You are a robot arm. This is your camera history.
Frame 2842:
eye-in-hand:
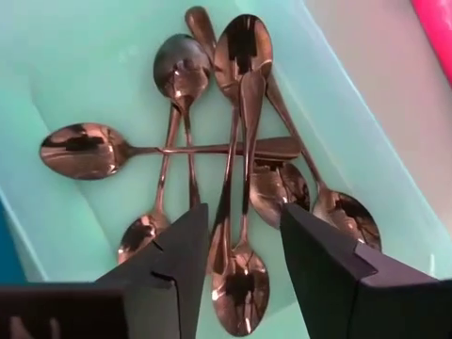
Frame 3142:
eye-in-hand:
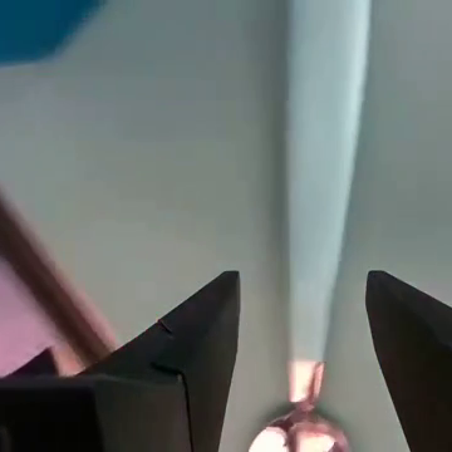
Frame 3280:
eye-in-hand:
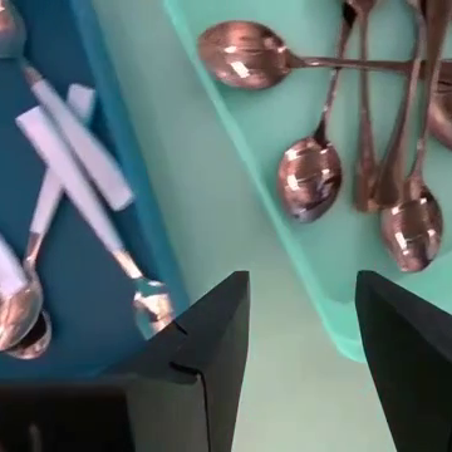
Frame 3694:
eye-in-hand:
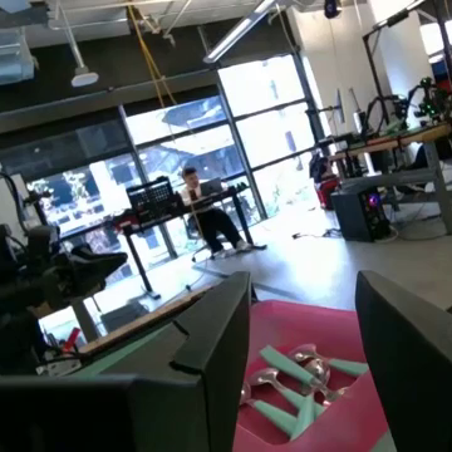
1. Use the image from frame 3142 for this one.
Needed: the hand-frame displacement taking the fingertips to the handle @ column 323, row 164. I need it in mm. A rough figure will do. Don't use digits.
Right by three millimetres / up by thirty-two millimetres / forward by eighteen millimetres.
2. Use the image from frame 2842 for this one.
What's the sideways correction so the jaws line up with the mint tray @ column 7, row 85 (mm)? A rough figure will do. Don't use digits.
Left by one hundred seventy-three millimetres.
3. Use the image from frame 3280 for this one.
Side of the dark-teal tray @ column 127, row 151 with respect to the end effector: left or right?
Left.
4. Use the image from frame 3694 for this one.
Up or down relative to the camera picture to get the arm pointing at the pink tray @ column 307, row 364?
Down.
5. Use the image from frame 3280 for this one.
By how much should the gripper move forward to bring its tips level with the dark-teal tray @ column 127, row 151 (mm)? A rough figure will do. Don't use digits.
One hundred forty-four millimetres.
